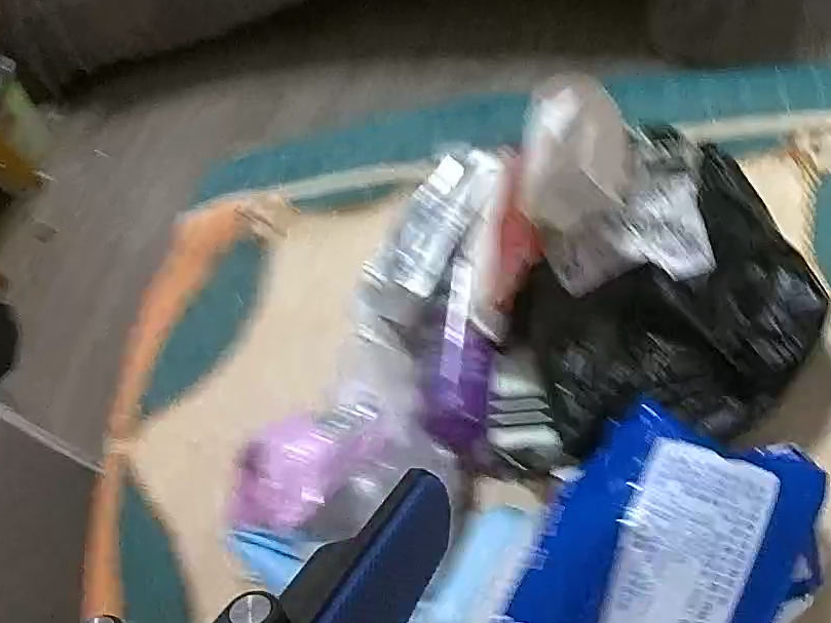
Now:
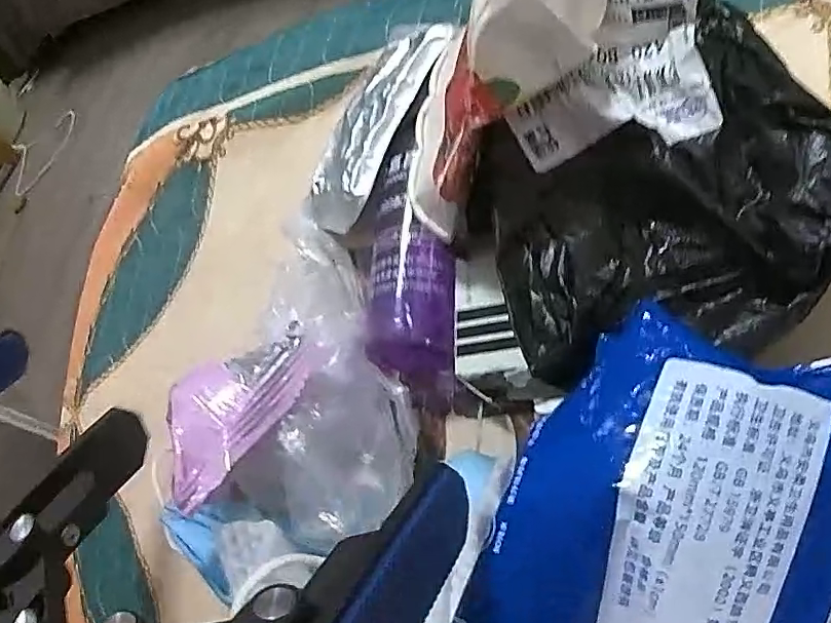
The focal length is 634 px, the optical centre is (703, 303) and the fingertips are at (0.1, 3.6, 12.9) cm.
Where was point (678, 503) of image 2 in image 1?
[666, 537]
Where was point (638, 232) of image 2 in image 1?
[643, 344]
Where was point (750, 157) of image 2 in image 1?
[732, 290]
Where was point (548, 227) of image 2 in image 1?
[573, 336]
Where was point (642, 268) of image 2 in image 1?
[644, 371]
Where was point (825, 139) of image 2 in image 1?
[790, 276]
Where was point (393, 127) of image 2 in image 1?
[452, 244]
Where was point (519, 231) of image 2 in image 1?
[551, 338]
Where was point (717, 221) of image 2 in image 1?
[703, 338]
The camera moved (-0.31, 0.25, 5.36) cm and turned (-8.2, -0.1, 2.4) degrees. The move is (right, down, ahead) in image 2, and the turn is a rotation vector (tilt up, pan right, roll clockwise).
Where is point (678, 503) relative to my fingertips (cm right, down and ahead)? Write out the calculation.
In image 1: (666, 537)
Lens distortion: too large to triangulate
Estimated depth ≈ 10.6 cm
Right of the camera ≈ -0.4 cm
Down from the camera ≈ 3.5 cm
Offset = (right, down, depth) − fingertips = (-0.4, 3.5, 10.6) − (0.1, 3.6, 12.9) = (-0.5, -0.1, -2.3) cm
Between the fingers? yes
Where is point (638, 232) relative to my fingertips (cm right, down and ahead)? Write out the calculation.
In image 1: (643, 344)
Lens distortion: small
Corrected for the turn = (643, 344) rotated by (8.2, 0.1, -2.4) degrees = (644, 256)
Disparity in y = 256 − 232 = 24 px
Pixels from centre = 256 − 303 = -47 px
Depth = (focal length × move down − pixels from centre × move ahead) ÷ disparity = (634 × 0.25 − (-47) × 5.36) ÷ 24 = (158.5 − (-251.92)) ÷ 24 = 410.42 ÷ 24 = 17.1 cm
Right of the camera = (x − centre x) × depth ÷ focal length = (638 − 703) × 17.1 ÷ 634 = -1.8 cm
Down from the camera = (y − centre y) × depth ÷ focal length = (232 − 303) × 17.1 ÷ 634 = -1.9 cm
Offset = (right, down, depth) − fingertips = (-1.8, -1.9, 17.1) − (0.1, 3.6, 12.9) = (-1.9, -5.5, 4.2) cm
Between the fingers? no
